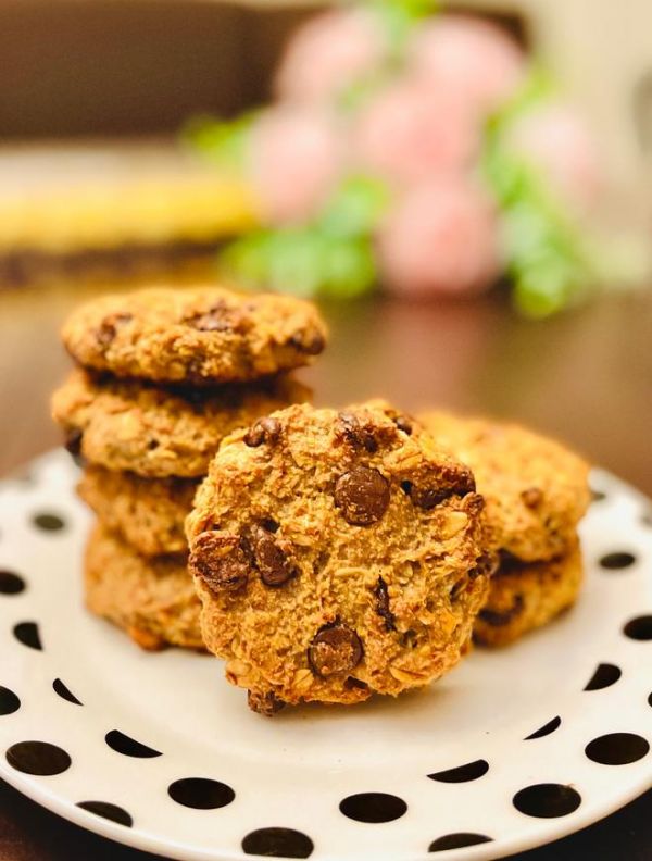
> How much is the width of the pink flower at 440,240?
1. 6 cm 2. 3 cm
1
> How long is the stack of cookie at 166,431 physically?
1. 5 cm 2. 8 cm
2
